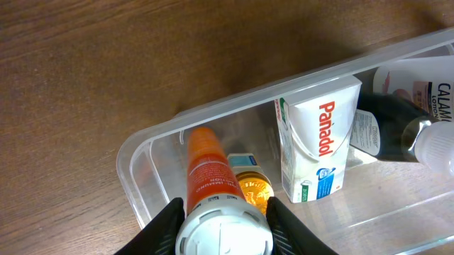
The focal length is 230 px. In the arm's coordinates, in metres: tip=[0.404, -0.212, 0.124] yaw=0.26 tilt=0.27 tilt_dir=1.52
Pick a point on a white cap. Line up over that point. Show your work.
White cap: at (434, 147)
Going straight down, the gripper lands at: (225, 209)
Offset right in the image ≈ 0.120 m
Offset up in the image ≈ 0.018 m
Image right, in the arm's axes = (cos(yaw), sin(yaw)) = (cos(0.26), sin(0.26)) = (0.966, 0.257)
Image up, in the arm's axes = (-sin(yaw), cos(yaw)) = (-0.257, 0.966)
Move = offset right × image right + offset up × image up = 0.120 × (0.966, 0.257) + 0.018 × (-0.257, 0.966) = (0.111, 0.048) m
Target = tip + move = (0.404, -0.212) + (0.111, 0.048) = (0.515, -0.164) m
Distance to move = √(0.111² + 0.048²) = 0.121 m
Lined up already (within 0.02 m)? 0.121 ≥ 0.02, so no
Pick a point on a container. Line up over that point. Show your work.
Container: at (386, 215)
Going straight down, the gripper lands at: (225, 209)
Offset right in the image ≈ 0.201 m
Offset up in the image ≈ -0.098 m
Image right, in the arm's axes = (cos(yaw), sin(yaw)) = (cos(0.26), sin(0.26)) = (0.966, 0.257)
Image up, in the arm's axes = (-sin(yaw), cos(yaw)) = (-0.257, 0.966)
Move = offset right × image right + offset up × image up = 0.201 × (0.966, 0.257) + (-0.098) × (-0.257, 0.966) = (0.219, -0.043) m
Target = tip + move = (0.404, -0.212) + (0.219, -0.043) = (0.623, -0.255) m
Distance to move = √(0.219² + (-0.043)²) = 0.223 m
Lined up already (within 0.02 m)? 0.223 ≥ 0.02, so no
